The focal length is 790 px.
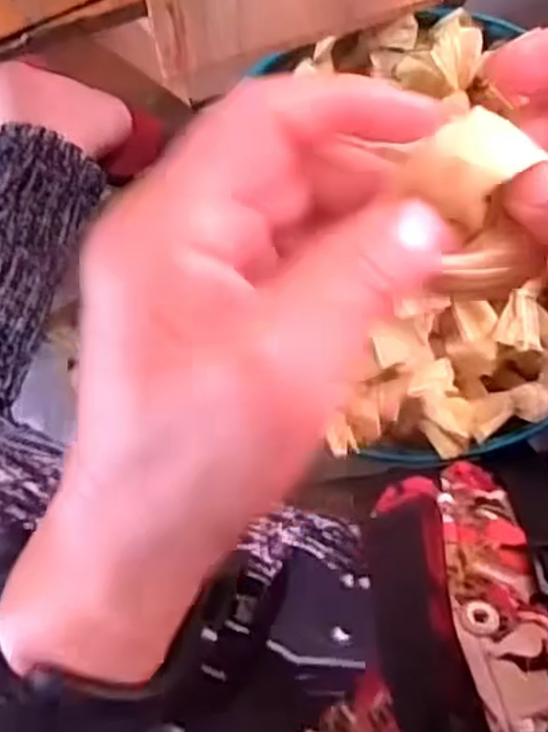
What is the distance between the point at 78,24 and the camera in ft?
0.917

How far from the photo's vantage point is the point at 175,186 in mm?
164

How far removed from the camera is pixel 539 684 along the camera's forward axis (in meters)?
0.304

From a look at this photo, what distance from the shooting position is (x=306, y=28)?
0.257m

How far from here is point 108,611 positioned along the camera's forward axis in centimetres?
18.8

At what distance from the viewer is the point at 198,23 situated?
25.9 cm

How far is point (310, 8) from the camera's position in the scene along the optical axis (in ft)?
0.837
